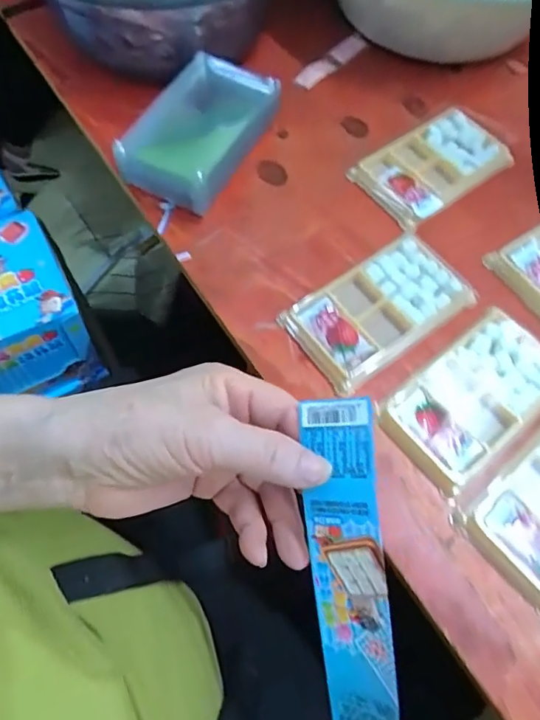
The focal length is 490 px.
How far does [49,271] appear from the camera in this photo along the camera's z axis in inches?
21.87

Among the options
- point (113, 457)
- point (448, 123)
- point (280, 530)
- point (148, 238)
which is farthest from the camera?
point (148, 238)

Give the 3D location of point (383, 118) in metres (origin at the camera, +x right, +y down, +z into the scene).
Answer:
(0.111, -0.234, 0.480)

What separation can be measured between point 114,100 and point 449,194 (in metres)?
0.323

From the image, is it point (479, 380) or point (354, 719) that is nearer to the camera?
point (354, 719)

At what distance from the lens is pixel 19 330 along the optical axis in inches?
20.35

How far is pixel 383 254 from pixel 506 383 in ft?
0.445

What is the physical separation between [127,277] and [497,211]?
78.4cm

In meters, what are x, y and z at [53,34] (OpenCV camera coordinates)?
(-0.218, -0.329, 0.499)

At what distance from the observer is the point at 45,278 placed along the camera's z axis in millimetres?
549

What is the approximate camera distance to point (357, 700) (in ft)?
0.751

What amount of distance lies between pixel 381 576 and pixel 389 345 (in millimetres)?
182

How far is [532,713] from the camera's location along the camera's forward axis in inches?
11.08

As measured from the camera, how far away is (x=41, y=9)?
508 millimetres

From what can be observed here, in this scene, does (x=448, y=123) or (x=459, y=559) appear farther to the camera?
(x=448, y=123)

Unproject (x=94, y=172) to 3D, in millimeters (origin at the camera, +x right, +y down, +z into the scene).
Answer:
(-418, -446, 1176)

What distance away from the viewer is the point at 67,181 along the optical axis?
47.61 inches

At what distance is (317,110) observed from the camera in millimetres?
487

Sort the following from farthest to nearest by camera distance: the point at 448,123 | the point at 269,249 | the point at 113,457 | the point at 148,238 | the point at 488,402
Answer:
the point at 148,238, the point at 448,123, the point at 269,249, the point at 488,402, the point at 113,457

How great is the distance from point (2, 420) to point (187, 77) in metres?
0.345

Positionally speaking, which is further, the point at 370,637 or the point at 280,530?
the point at 280,530

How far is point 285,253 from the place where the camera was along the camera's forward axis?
408 mm

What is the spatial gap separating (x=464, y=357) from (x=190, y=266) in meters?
0.221
